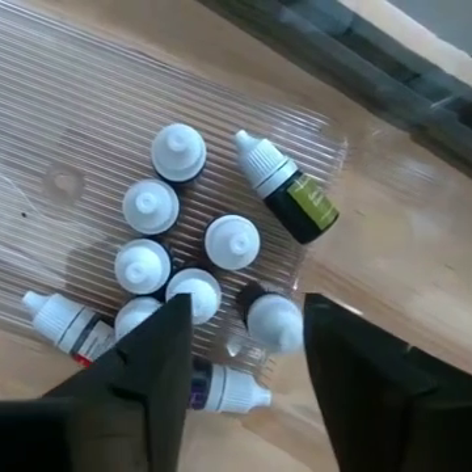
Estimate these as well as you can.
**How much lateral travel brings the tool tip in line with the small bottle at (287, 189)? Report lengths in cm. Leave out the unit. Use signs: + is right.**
+1.6

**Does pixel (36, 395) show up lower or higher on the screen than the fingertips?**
lower

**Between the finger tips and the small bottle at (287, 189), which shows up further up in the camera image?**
the small bottle at (287, 189)

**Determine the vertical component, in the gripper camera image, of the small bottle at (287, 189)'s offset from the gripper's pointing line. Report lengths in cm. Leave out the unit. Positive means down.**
-2.0

